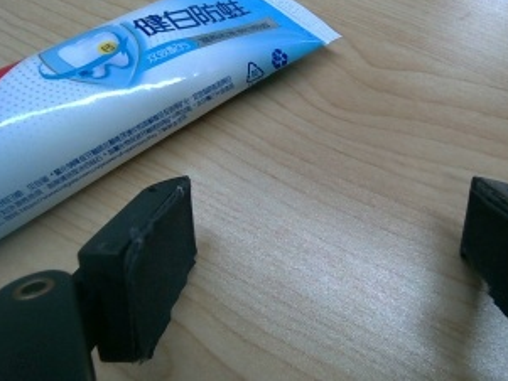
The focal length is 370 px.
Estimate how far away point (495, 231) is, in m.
0.077
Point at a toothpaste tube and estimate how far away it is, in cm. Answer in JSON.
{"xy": [49, 120], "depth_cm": 9.5}
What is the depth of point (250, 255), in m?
0.105
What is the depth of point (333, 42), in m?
0.146
